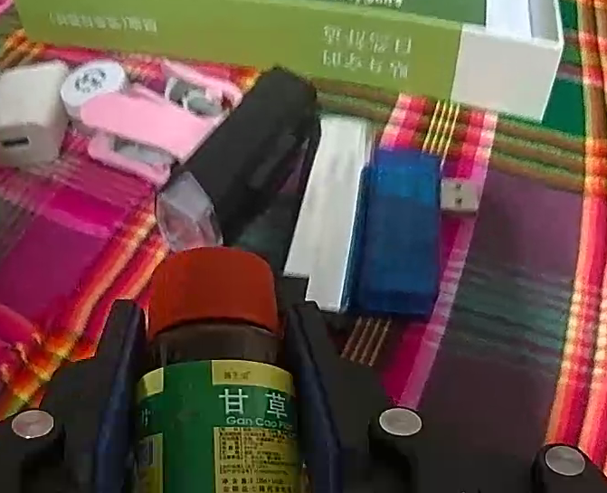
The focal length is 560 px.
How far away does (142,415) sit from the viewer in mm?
94

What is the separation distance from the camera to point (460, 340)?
5.90 inches

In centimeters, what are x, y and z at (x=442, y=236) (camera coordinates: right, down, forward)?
(4.3, -0.2, 16.9)

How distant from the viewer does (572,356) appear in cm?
14.4

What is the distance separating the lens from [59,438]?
7.4 centimetres

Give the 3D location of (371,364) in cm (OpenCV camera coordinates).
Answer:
(1.9, 3.2, 14.7)

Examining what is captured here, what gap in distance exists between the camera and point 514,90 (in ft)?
0.61

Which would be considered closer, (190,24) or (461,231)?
(461,231)

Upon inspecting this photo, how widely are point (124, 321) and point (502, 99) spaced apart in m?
0.16

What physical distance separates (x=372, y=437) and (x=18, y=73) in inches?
7.75

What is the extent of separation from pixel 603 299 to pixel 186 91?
16.0 cm

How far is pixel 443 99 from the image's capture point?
0.20 metres

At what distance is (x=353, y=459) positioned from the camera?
0.08 metres

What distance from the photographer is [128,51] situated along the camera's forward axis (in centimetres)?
22.6

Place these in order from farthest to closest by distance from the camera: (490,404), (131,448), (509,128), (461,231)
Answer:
(509,128)
(461,231)
(490,404)
(131,448)

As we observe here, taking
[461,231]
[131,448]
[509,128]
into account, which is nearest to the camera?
[131,448]

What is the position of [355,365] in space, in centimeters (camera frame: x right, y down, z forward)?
(1.0, 2.2, 10.1)

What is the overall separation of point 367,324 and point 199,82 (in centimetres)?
10.4

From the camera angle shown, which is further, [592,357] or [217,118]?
[217,118]

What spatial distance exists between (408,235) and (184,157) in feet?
0.23

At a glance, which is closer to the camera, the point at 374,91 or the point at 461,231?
the point at 461,231

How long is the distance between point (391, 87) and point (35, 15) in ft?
0.54

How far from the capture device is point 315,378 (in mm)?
96
